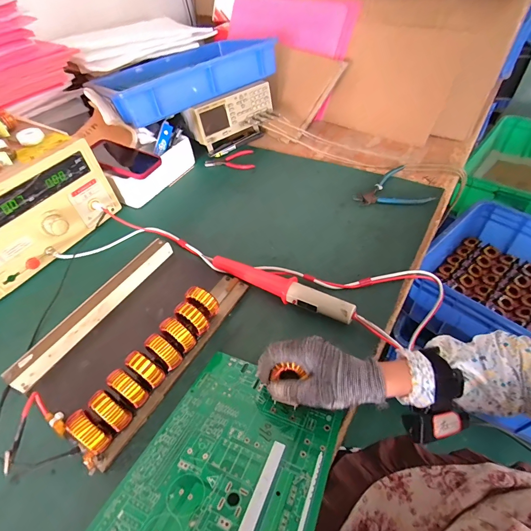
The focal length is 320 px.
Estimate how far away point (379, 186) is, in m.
0.643
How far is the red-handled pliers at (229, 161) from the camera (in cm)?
79.6
